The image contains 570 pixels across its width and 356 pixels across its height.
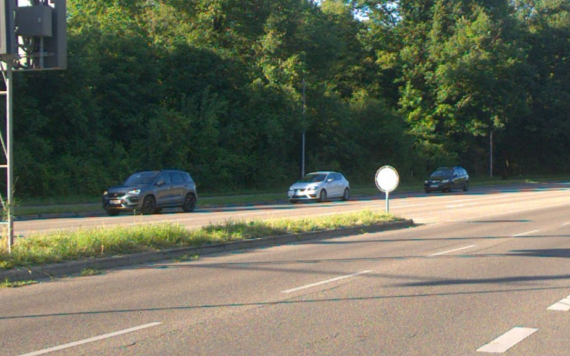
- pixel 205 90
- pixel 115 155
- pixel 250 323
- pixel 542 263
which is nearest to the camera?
pixel 250 323

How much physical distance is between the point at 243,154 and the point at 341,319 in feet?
157

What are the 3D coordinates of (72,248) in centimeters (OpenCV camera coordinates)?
(-311, 99, 1474)

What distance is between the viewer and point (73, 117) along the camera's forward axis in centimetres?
4932

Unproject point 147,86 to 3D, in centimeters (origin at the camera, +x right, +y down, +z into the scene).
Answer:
(-756, -483, 5505)

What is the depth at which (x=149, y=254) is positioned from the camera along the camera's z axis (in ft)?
52.7

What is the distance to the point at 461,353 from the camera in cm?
839

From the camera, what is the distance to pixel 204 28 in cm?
6204

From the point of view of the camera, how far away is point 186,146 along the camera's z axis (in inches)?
2080

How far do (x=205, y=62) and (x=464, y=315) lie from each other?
50040 millimetres

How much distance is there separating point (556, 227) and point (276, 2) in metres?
39.4

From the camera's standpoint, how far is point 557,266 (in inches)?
611

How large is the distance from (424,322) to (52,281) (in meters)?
5.48

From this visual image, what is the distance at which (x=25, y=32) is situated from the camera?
14280 millimetres

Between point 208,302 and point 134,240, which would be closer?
point 208,302

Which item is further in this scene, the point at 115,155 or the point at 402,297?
the point at 115,155

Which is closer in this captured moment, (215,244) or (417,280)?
(417,280)

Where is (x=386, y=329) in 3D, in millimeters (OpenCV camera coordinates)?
(977, 1391, 9595)

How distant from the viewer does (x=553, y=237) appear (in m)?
21.8

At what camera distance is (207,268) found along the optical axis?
1484 centimetres

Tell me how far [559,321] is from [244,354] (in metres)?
3.64

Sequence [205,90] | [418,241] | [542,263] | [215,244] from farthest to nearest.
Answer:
[205,90] → [418,241] → [215,244] → [542,263]

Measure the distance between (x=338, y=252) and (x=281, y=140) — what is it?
42515 millimetres
